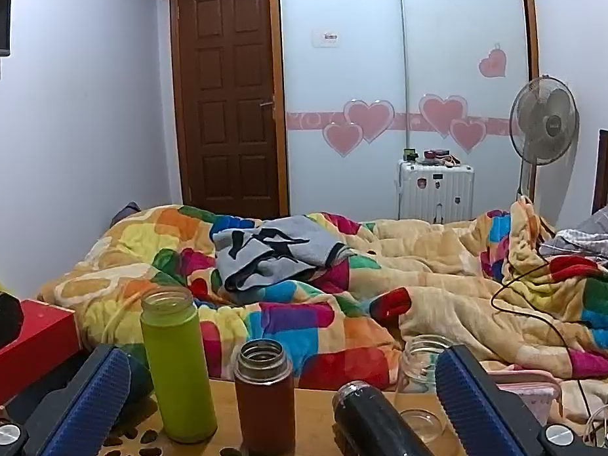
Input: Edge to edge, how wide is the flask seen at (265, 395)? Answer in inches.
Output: 2.3 inches
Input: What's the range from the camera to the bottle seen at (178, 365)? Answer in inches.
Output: 15.7 inches
